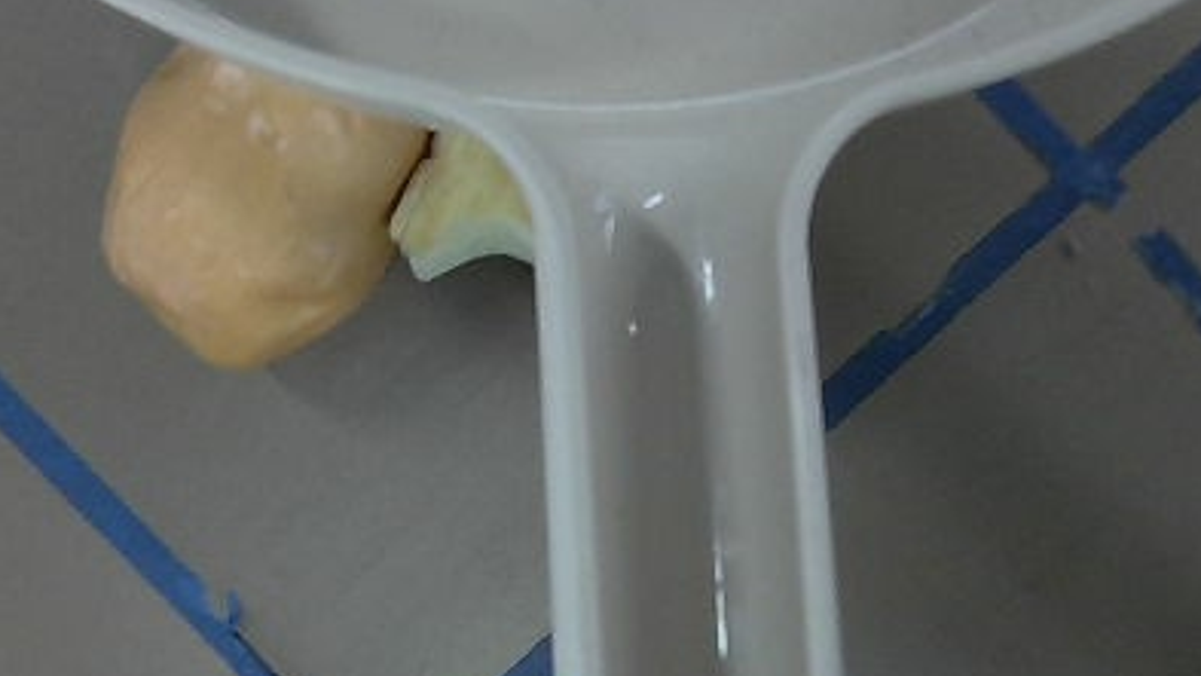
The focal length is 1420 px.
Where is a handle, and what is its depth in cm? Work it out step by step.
Position in the image: (698, 671)
Opposite edges: (555, 614), (833, 602)
Size in the image = √((833 - 555)² + (614 - 602)²) = 278 px
Actual size ≈ 2.8 cm
Depth = focal length × actual size / size in the image = 1420 × 2.8 / 278 = 14.3 cm
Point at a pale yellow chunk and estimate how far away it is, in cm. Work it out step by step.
Position in the image: (252, 194)
Opposite edges: (114, 173), (384, 270)
Size in the image = √((384 - 114)² + (270 - 173)²) = 287 px
Actual size ≈ 6.3 cm
Depth = focal length × actual size / size in the image = 1420 × 6.3 / 287 = 31.2 cm
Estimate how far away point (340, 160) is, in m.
0.302
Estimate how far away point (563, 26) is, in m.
0.212
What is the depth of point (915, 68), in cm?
16.6
